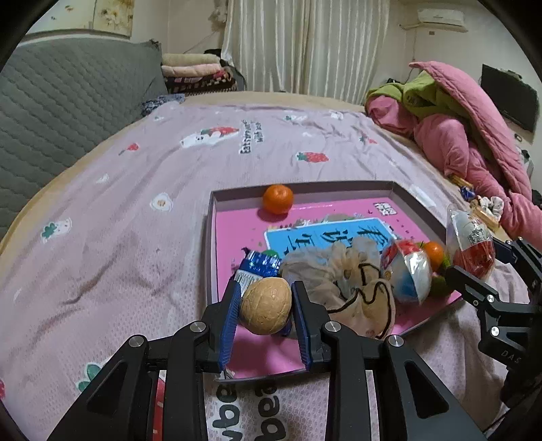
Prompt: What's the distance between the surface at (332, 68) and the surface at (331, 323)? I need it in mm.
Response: approximately 2990 millimeters

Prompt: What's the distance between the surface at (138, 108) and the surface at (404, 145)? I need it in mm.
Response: approximately 1327 millimeters

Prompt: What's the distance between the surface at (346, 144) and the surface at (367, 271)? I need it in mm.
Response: approximately 492 millimeters

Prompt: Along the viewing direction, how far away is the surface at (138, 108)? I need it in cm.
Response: approximately 86 centimeters

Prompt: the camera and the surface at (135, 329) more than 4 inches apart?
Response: yes

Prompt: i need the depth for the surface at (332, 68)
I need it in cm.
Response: approximately 198 centimeters

